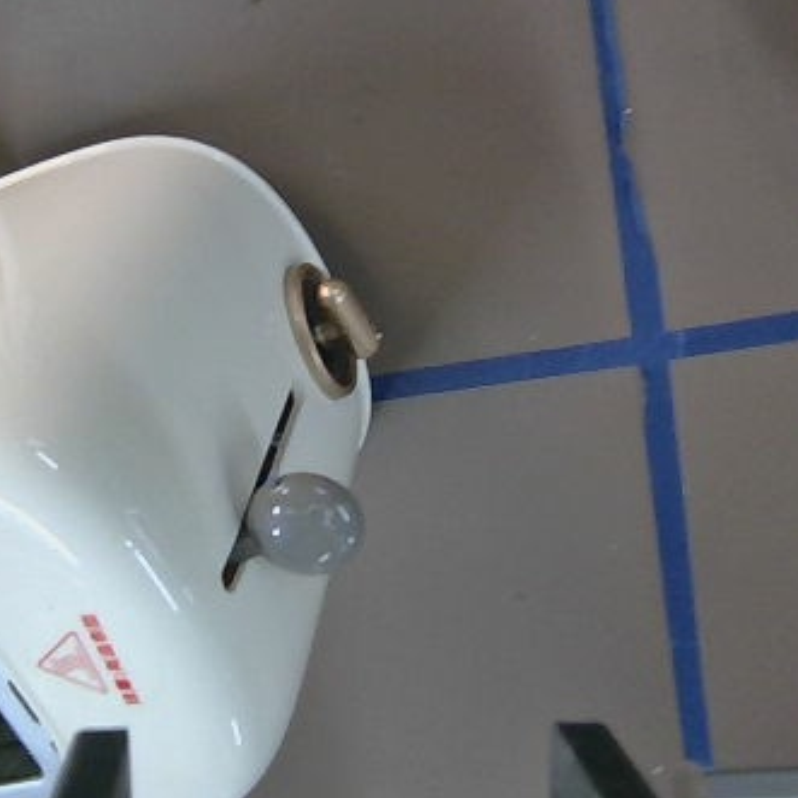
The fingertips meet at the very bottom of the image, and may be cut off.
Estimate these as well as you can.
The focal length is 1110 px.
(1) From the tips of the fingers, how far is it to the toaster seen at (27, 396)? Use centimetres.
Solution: Looks like 10.5 centimetres.
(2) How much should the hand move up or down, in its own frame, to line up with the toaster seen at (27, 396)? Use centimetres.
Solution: It's 4.9 centimetres up in the gripper's frame.
